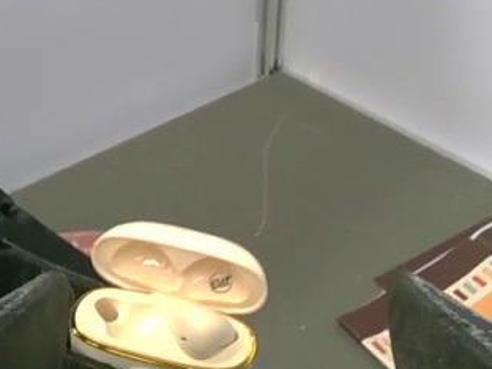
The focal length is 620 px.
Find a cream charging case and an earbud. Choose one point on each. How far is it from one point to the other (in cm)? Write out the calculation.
Cream charging case: pixel (172, 273), depth ≈ 18.6 cm
Earbud: pixel (201, 328), depth ≈ 17.2 cm
Difference in the image plane ≈ 1.7 cm
Depth difference = 18.6 − 17.2 = 1.4 cm
Total distance = √(difference in the image plane² + depth difference²) = √(1.7² + 1.4²) = 2.2 cm
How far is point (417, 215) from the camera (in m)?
0.675
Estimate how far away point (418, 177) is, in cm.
72.9
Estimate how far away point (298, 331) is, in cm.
54.9
